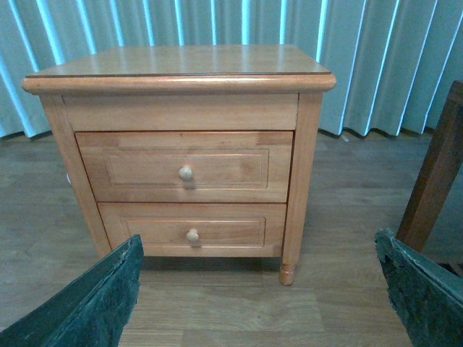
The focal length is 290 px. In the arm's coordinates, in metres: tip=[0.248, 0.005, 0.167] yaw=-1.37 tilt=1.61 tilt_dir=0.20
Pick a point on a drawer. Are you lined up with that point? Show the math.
Drawer: pixel (168, 166)
Where the gripper would land if it went straight down: below the picture
Gap right in the picture ≈ -0.128 m
Gap up in the picture ≈ 0.379 m
Picture right, in the arm's axes = (cos(yaw), sin(yaw)) = (cos(-1.37), sin(-1.37)) = (0.199, -0.980)
Picture up, in the arm's axes = (-sin(yaw), cos(yaw)) = (0.980, 0.199)
Move = gap right × picture right + gap up × picture up = -0.128 × (0.199, -0.980) + 0.379 × (0.980, 0.199) = (0.346, 0.201) m
Target = tip + move = (0.248, 0.005) + (0.346, 0.201) = (0.594, 0.206) m
Distance to move = √(0.346² + 0.201²) = 0.400 m
Lined up (within 0.02 m)? 0.400 ≥ 0.02, so no
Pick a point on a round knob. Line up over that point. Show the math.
Round knob: pixel (185, 173)
Where the gripper would land if it went straight down: below the picture
Gap right in the picture ≈ -0.096 m
Gap up in the picture ≈ 0.366 m
Picture right, in the arm's axes = (cos(yaw), sin(yaw)) = (cos(-1.37), sin(-1.37)) = (0.199, -0.980)
Picture up, in the arm's axes = (-sin(yaw), cos(yaw)) = (0.980, 0.199)
Move = gap right × picture right + gap up × picture up = -0.096 × (0.199, -0.980) + 0.366 × (0.980, 0.199) = (0.340, 0.167) m
Target = tip + move = (0.248, 0.005) + (0.340, 0.167) = (0.588, 0.172) m
Distance to move = √(0.340² + 0.167²) = 0.379 m
Lined up before moving (within 0.02 m)? 0.379 ≥ 0.02, so no
